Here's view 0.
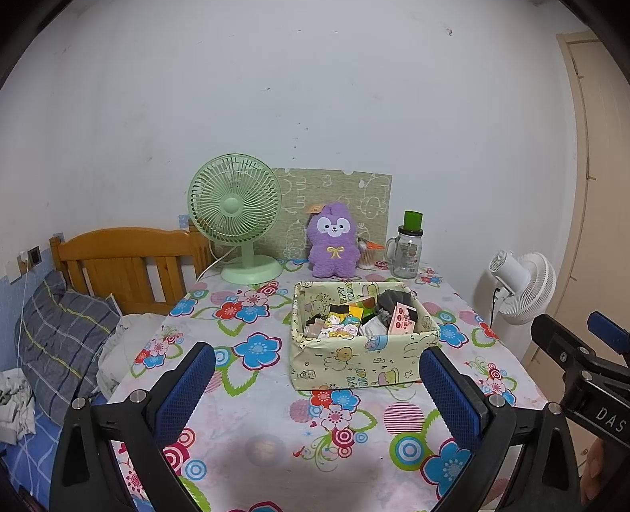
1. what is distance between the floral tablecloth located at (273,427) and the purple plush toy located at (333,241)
That's roughly 49.5 centimeters.
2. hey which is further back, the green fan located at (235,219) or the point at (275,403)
The green fan located at (235,219) is the farther one.
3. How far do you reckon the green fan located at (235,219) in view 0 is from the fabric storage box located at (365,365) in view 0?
About 40.0 centimeters, straight-line.
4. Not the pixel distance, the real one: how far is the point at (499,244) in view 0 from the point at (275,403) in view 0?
Approximately 100.5 centimeters.
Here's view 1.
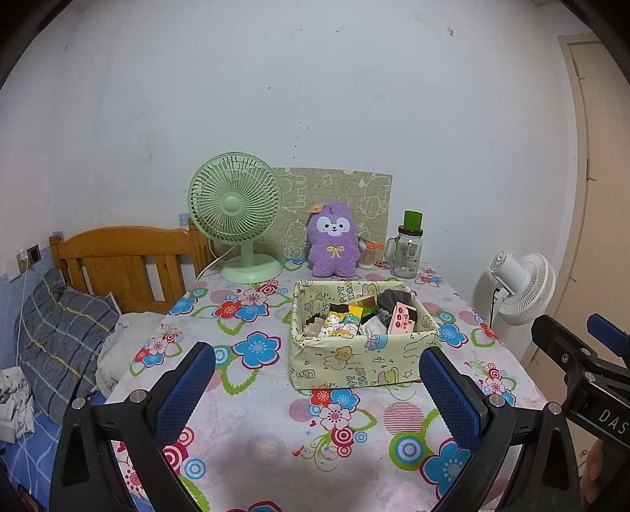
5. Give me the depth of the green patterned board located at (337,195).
Estimated at 74.4 centimeters.
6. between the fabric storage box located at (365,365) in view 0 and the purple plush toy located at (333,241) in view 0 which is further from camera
Farther: the purple plush toy
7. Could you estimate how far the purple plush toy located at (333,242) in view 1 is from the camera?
About 66.2 centimeters.
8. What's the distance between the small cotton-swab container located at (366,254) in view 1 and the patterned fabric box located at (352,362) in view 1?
Just about 46.7 centimeters.
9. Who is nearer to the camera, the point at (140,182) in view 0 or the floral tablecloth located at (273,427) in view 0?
That's the floral tablecloth located at (273,427) in view 0.
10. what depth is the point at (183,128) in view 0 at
It's 63.6 centimeters away.
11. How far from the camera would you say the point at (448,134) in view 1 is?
67.2 centimeters from the camera.
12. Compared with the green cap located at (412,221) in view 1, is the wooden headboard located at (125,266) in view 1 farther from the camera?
yep
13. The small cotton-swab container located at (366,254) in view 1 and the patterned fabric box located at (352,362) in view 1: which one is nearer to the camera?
The nearer one is the patterned fabric box.
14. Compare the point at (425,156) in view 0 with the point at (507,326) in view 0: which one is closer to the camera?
Should be the point at (425,156) in view 0.
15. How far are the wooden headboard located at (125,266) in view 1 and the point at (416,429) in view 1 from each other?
102.6 centimeters
